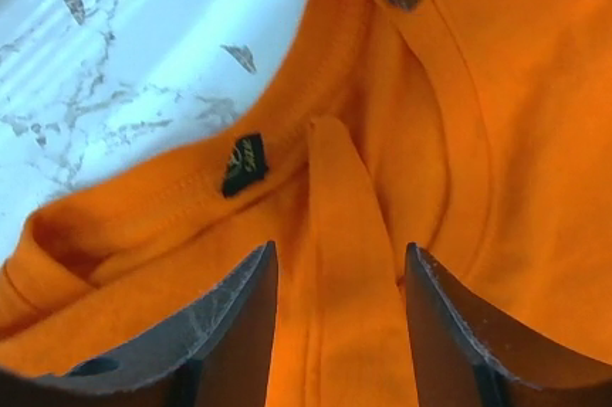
**Do you know how far the fingertips are from the orange cloth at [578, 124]? Use inches. Digits only.**
4.1

**how far left or right do the fingers have to go to be in line with the black neck label
Use inches. Digits only. Positive means right.**
-1.2

**How far does the arm still need to advance before the fingertips are even with the black neck label? Use inches. Digits only.**
1.5

